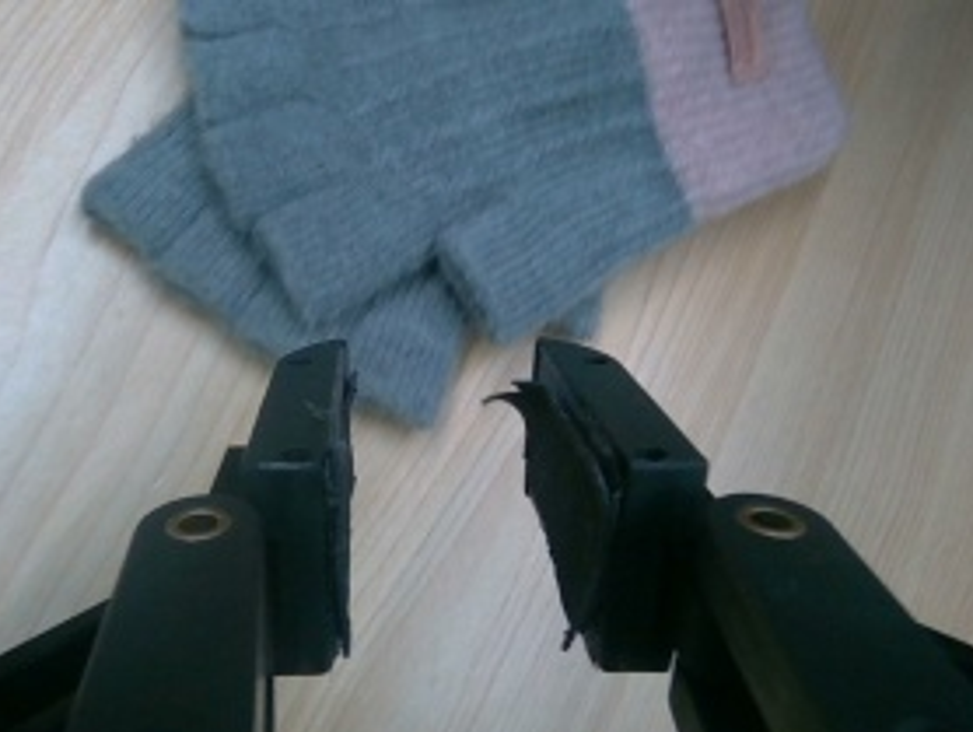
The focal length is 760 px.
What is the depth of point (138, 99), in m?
0.18
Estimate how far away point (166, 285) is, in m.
0.17
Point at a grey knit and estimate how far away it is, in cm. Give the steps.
Pixel: (439, 145)
Endpoints: (89, 213), (726, 213)
Size in pixels = 726 − 89 = 637 px
Real size ≈ 15.6 cm
Distance from the camera = focal length × real size / size in pixels = 760 × 15.6 / 637 = 18.6 cm
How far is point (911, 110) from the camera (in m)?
0.23
